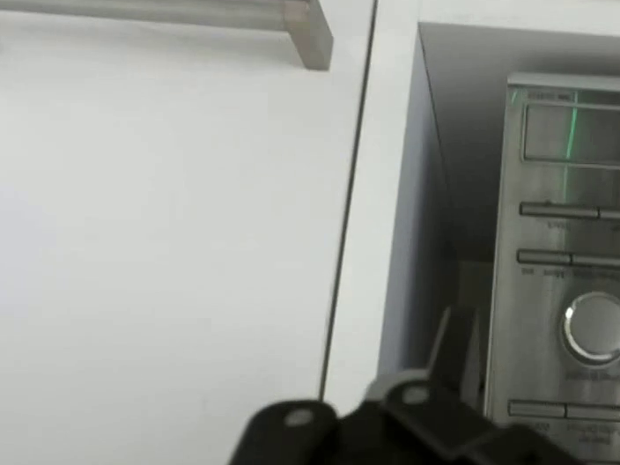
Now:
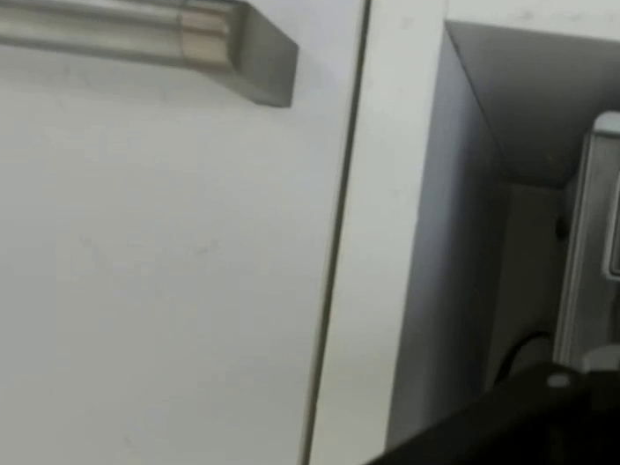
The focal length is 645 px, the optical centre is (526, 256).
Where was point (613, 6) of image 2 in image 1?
[512, 12]
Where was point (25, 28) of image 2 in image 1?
[196, 8]
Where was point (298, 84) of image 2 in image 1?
[333, 58]
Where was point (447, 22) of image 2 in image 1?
[419, 23]
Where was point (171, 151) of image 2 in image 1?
[256, 95]
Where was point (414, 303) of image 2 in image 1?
[404, 185]
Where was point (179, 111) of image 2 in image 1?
[261, 74]
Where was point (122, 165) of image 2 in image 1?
[225, 104]
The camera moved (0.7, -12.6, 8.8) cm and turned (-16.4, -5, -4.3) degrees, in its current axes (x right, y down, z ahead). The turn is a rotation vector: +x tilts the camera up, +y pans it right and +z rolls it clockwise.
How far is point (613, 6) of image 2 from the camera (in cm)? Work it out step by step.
In image 1: (512, 12)
Lens distortion: small
Corrected for the turn = (512, 12) rotated by (16.4, 5, 4.3) degrees = (601, -232)
Shift in y = -232 - 6 = -238 px
Pixels from centre = -232 - 256 = -488 px
Depth = (focal length * move down - pixels from centre * move ahead) / shift = (645 * (-12.6) - (-488) * 8.8) / (-238) = (-8127 - (-4294.4)) / (-238) = -3832.6 / (-238) = 16.1 cm
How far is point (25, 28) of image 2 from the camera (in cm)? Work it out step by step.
In image 1: (196, 8)
Lens distortion: small
Corrected for the turn = (196, 8) rotated by (16.4, 5, 4.3) degrees = (243, -247)
Shift in y = -247 - 28 = -275 px
Pixels from centre = -247 - 256 = -503 px
Depth = (focal length * move down - pixels from centre * move ahead) / shift = (645 * (-12.6) - (-503) * 8.8) / (-275) = (-8127 - (-4426.4)) / (-275) = -3700.6 / (-275) = 13.5 cm
